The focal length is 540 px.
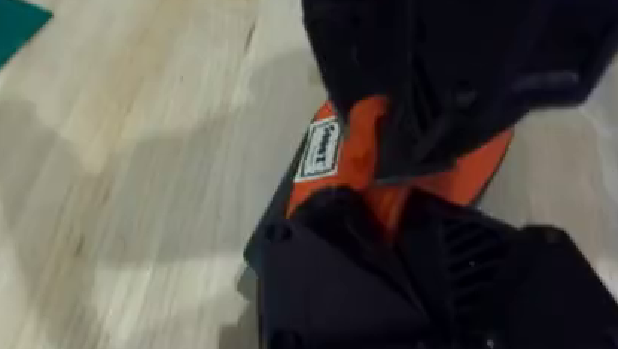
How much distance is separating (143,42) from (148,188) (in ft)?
0.359

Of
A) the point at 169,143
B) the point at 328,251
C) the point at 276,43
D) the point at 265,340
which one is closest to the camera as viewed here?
the point at 265,340

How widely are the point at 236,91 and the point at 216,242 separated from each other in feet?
0.335

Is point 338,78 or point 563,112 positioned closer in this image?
point 338,78

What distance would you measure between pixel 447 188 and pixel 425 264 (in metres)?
0.047

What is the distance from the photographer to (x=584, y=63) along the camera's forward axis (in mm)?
120

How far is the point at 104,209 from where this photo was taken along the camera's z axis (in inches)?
11.05

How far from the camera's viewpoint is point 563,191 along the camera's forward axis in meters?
0.335

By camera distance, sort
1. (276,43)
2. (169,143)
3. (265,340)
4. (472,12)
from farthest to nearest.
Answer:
(276,43), (169,143), (265,340), (472,12)

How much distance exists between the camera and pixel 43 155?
29.0 centimetres

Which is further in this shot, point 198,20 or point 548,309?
point 198,20

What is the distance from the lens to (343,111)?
17.6 cm

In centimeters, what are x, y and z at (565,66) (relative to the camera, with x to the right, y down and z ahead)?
(5.3, -2.3, 11.8)

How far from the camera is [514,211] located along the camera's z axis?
322 millimetres

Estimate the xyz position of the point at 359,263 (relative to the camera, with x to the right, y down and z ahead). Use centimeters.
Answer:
(1.4, 2.5, 15.4)

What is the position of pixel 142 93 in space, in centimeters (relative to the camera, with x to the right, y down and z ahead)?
(-10.2, -5.0, 32.3)

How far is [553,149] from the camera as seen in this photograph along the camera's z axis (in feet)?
1.147

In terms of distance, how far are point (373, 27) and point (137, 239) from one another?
17.9 centimetres

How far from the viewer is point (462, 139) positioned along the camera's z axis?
131mm

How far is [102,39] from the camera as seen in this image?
339 millimetres

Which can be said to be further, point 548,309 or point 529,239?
point 529,239

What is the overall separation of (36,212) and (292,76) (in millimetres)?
173
